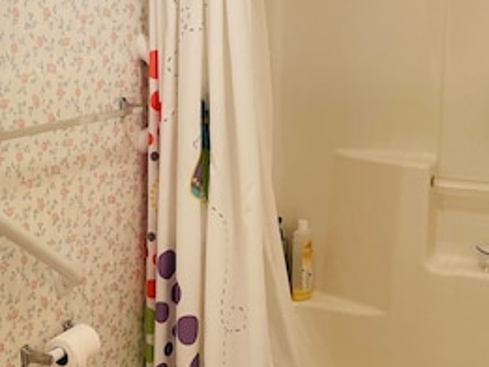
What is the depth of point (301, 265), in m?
2.721
